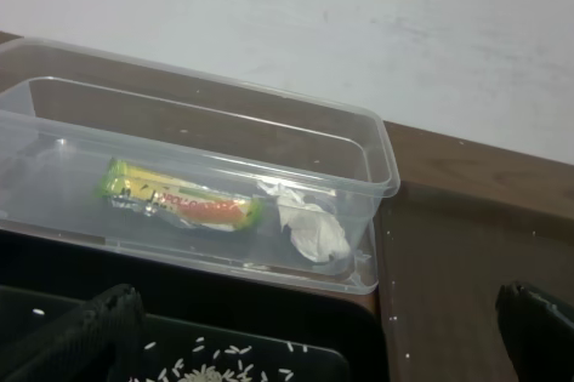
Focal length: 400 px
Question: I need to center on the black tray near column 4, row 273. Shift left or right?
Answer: The black tray near column 4, row 273? left.

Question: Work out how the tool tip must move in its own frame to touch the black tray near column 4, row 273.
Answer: It's 20.0 cm to the left, 10.0 cm down and 12.2 cm forward.

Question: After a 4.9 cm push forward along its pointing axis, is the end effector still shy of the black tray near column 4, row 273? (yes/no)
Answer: yes

